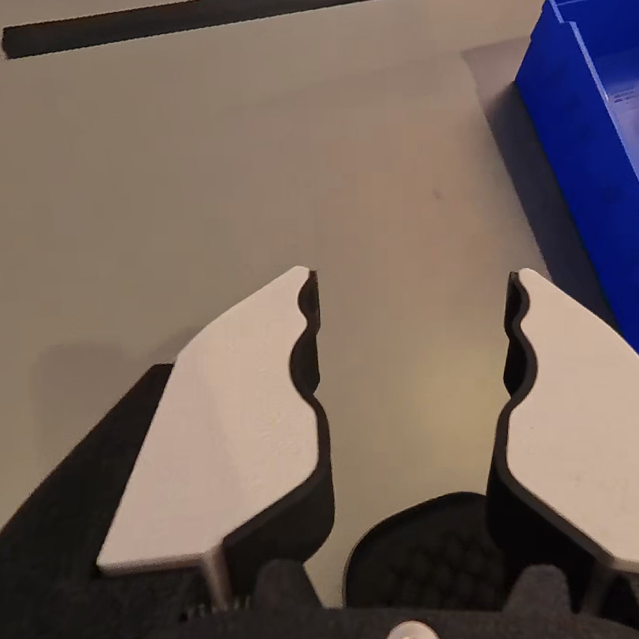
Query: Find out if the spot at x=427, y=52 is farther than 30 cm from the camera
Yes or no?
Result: yes
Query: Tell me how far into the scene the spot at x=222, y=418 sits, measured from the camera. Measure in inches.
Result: 3.4 in
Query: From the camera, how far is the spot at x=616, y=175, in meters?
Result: 0.291 m
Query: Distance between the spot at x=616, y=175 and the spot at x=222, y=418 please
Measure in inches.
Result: 12.3 in
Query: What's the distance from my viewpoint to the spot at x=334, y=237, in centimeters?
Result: 37.2 cm
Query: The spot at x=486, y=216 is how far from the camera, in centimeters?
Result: 37.3 cm
